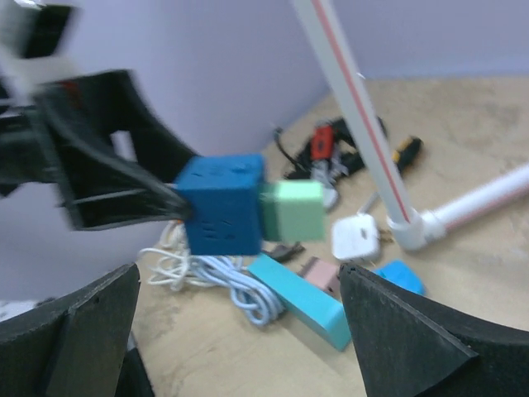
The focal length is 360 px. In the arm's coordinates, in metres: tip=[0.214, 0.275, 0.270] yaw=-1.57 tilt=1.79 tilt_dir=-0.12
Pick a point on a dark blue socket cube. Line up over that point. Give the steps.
Dark blue socket cube: pixel (218, 182)
Where the gripper would land: below the image
Error right in the image ≈ -0.023 m
Error up in the image ≈ 0.107 m
Image right, in the arm's axes = (cos(yaw), sin(yaw)) = (cos(-1.57), sin(-1.57)) = (0.001, -1.000)
Image up, in the arm's axes = (-sin(yaw), cos(yaw)) = (1.000, 0.001)
Move = error right · image right + error up · image up = -0.023 · (0.001, -1.000) + 0.107 · (1.000, 0.001) = (0.107, 0.023) m
New position = tip + move = (0.214, 0.275) + (0.107, 0.023) = (0.321, 0.298) m
Length of the move = √(0.107² + 0.023²) = 0.109 m
Lined up to begin with (within 0.02 m)? 0.109 ≥ 0.02, so no
